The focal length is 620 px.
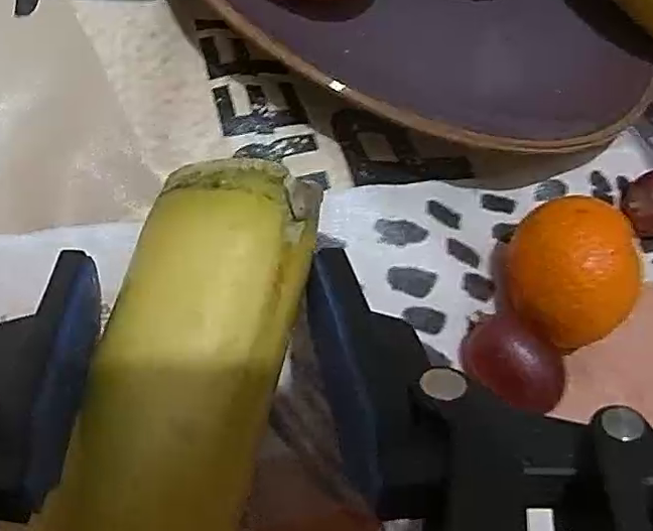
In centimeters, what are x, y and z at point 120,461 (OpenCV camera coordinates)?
(-3.2, 3.4, 9.5)

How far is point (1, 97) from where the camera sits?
0.451ft

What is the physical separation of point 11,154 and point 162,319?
6.7cm

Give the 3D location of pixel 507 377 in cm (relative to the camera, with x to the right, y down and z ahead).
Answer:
(4.1, 2.7, 13.7)

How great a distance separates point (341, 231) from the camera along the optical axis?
150 millimetres

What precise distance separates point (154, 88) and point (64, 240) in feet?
0.151

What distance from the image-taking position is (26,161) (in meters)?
0.136

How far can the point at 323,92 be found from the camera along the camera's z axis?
6.47 inches

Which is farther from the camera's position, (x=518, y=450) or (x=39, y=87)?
(x=39, y=87)

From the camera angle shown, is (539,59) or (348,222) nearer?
(348,222)

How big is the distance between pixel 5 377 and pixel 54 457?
0.046 feet

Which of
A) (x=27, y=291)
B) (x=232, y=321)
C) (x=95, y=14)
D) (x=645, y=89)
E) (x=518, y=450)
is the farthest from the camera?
(x=645, y=89)

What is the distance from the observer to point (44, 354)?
0.283 feet

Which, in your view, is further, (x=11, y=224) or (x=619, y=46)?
(x=619, y=46)

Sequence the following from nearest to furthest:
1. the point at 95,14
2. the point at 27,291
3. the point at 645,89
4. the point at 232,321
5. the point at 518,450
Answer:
the point at 518,450 < the point at 232,321 < the point at 27,291 < the point at 95,14 < the point at 645,89

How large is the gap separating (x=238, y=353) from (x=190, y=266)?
0.017 metres

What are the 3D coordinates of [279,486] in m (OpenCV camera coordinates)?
(-0.008, 0.047, 0.125)

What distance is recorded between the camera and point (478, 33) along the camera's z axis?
187 mm

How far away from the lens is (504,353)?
0.451ft

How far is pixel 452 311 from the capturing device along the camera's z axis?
149mm

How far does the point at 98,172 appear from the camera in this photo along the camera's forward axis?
14.0cm

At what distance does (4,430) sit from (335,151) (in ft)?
0.353
